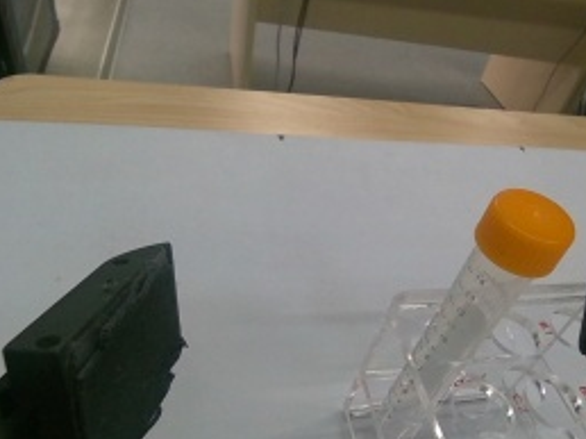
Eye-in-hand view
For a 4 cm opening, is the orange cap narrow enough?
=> Yes.
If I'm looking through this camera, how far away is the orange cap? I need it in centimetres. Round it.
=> 11 cm.
